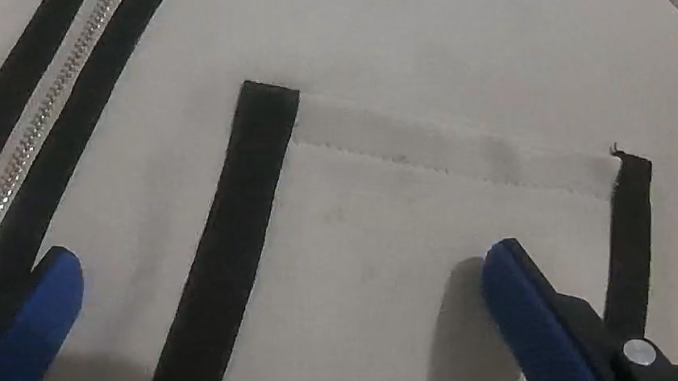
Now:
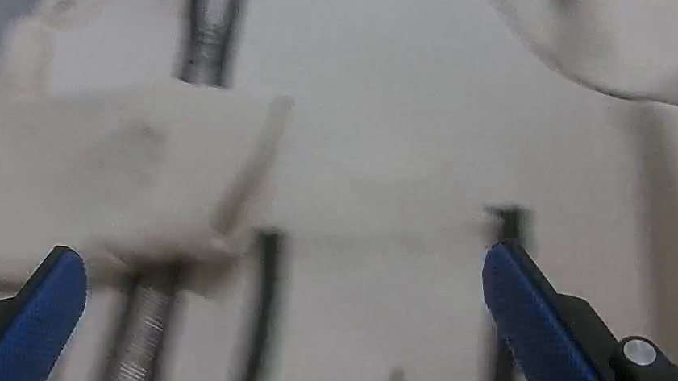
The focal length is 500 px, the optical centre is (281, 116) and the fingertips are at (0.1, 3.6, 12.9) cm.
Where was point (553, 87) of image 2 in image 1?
[672, 31]
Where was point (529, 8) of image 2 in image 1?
out of view
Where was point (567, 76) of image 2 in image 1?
out of view
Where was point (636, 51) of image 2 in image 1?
out of view
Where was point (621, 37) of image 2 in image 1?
out of view
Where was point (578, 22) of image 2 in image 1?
out of view
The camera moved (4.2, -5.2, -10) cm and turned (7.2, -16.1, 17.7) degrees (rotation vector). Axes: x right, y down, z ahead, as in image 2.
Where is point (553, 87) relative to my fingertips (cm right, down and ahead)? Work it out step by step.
Match in image 1: (672, 31)
Lens distortion: too large to triangulate
Estimated depth ≈ 20.5 cm
Right of the camera ≈ 12.5 cm
Down from the camera ≈ -1.3 cm
Offset = (right, down, depth) − fingertips = (12.5, -1.3, 20.5) − (0.1, 3.6, 12.9) = (12.4, -4.9, 7.6) cm
Is that point where the fingertips would close? no
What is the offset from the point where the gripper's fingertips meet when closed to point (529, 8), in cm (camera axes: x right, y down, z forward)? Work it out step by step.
Match in image 1: out of view, so can't triangulate
Estimated depth ≈ 23.2 cm
Right of the camera ≈ 12.9 cm
Down from the camera ≈ -5.6 cm
Offset = (right, down, depth) − fingertips = (12.9, -5.6, 23.2) − (0.1, 3.6, 12.9) = (12.8, -9.2, 10.3) cm
Is that point where the fingertips would close? no
